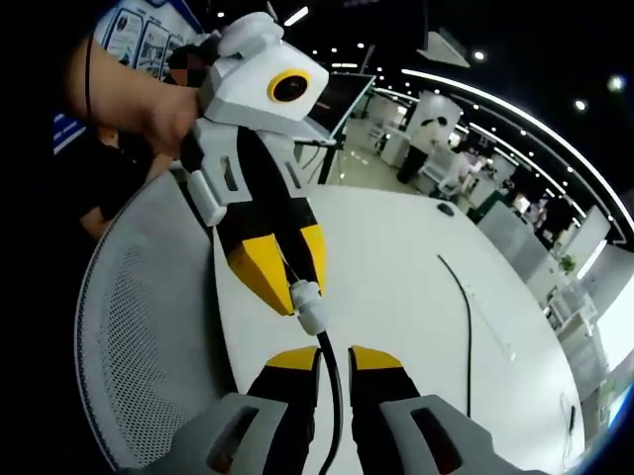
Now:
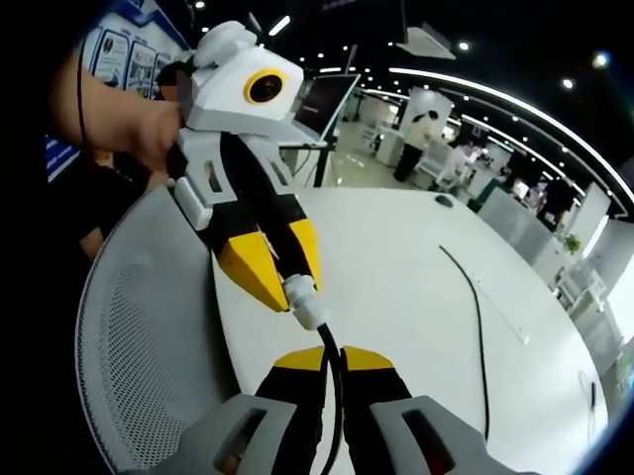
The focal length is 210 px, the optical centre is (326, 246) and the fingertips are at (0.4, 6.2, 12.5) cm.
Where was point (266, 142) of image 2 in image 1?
[283, 141]
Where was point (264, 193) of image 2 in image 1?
[279, 195]
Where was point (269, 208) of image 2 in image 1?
[283, 211]
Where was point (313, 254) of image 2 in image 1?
[321, 261]
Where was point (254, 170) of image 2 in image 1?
[269, 170]
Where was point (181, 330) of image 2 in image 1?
[180, 322]
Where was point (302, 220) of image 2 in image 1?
[313, 225]
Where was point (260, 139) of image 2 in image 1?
[276, 136]
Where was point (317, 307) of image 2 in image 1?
[321, 314]
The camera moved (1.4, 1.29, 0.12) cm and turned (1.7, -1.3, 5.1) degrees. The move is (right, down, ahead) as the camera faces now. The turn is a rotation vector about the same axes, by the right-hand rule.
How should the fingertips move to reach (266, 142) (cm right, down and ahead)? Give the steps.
Match in image 1: (283, 141)
Lens distortion: too large to triangulate
Depth ≈ 14.7 cm
Right of the camera ≈ -4.7 cm
Down from the camera ≈ -8.2 cm
Offset = (right, down, depth) − fingertips = (-4.7, -8.2, 14.7) − (0.4, 6.2, 12.5) = (-5.1, -14.4, 2.2) cm
Between the fingers? no
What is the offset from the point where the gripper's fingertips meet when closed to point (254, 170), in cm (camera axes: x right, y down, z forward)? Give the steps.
Match in image 1: (269, 170)
Lens distortion: too large to triangulate
Depth ≈ 13.3 cm
Right of the camera ≈ -5.0 cm
Down from the camera ≈ -5.3 cm
Offset = (right, down, depth) − fingertips = (-5.0, -5.3, 13.3) − (0.4, 6.2, 12.5) = (-5.4, -11.5, 0.8) cm
Between the fingers? no
